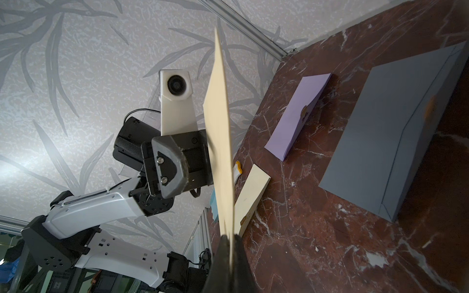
### how far r the fingers from the purple envelope at pixel x=311, y=86
44.0cm.

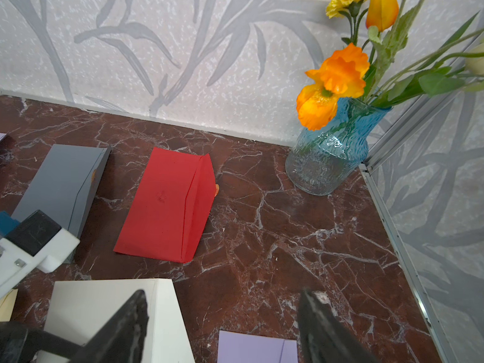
### how far r the fingers from the lilac envelope at pixel x=241, y=348
24.8cm.

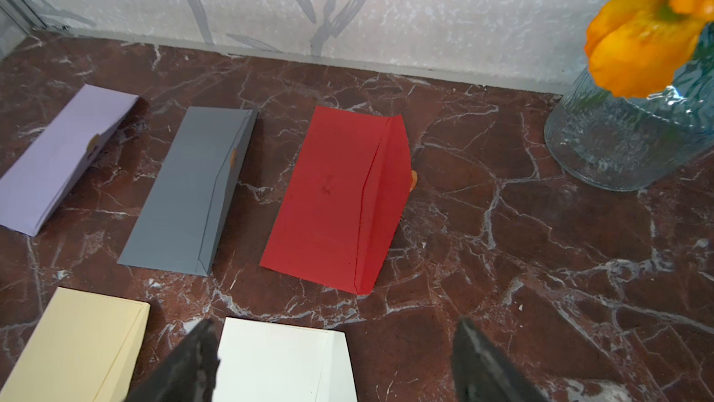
### how far r the fingers from the cream envelope at pixel x=67, y=383
35.7cm.

